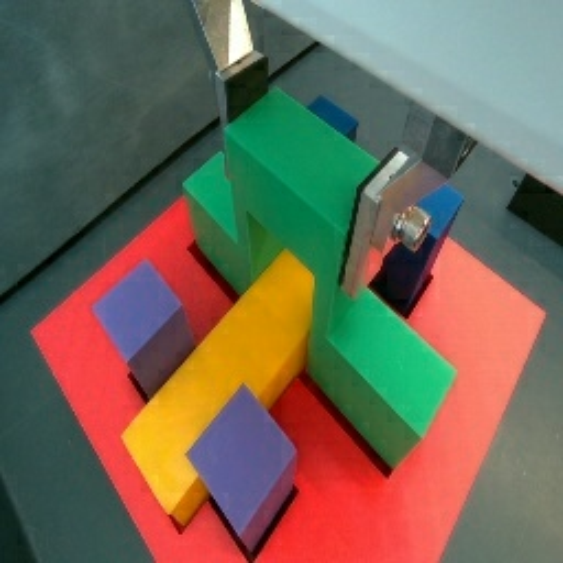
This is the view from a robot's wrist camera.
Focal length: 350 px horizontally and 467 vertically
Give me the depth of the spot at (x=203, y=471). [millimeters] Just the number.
125

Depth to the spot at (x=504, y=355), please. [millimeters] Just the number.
202

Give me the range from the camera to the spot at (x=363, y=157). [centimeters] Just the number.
13.1

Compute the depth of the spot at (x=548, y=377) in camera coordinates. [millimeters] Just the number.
251

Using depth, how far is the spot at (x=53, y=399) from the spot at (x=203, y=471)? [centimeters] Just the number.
18.6

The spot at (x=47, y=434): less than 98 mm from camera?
No.

